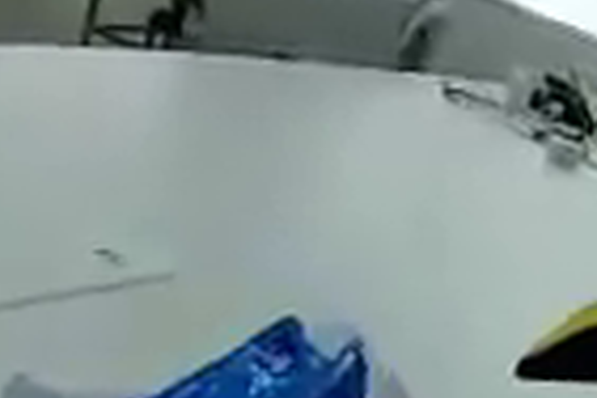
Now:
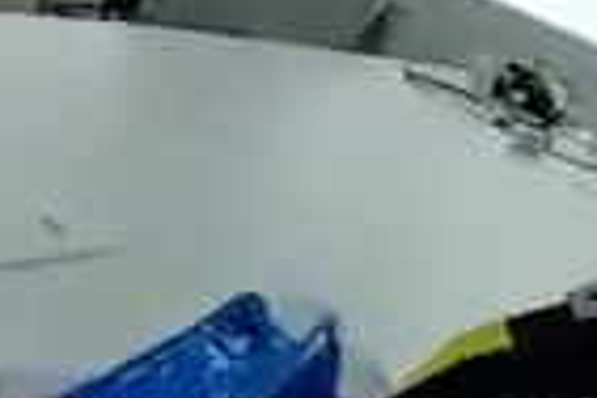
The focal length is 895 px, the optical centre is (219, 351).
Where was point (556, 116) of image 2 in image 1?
[592, 126]
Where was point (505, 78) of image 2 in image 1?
[542, 90]
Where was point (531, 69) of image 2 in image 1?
[567, 81]
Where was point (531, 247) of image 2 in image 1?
[568, 258]
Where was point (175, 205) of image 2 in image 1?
[222, 232]
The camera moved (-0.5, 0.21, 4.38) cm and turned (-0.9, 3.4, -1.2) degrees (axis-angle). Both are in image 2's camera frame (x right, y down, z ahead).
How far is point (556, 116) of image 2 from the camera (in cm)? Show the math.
In image 1: (592, 126)
Lens distortion: too large to triangulate
Estimated depth ≈ 173.3 cm
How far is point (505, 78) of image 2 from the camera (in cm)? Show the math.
In image 1: (542, 90)
Lens distortion: too large to triangulate
Estimated depth ≈ 178.7 cm
